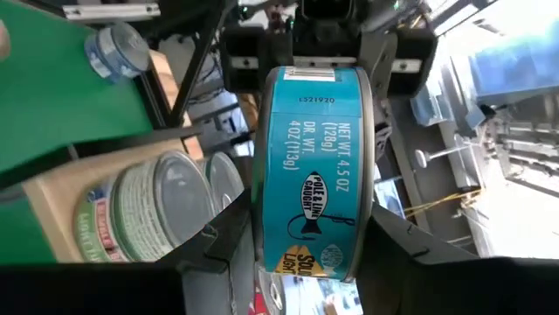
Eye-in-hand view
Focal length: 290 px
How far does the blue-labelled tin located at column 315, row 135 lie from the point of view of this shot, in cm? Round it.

about 8 cm

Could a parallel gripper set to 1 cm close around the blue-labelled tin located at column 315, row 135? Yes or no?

no

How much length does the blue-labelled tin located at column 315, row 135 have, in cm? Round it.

about 7 cm

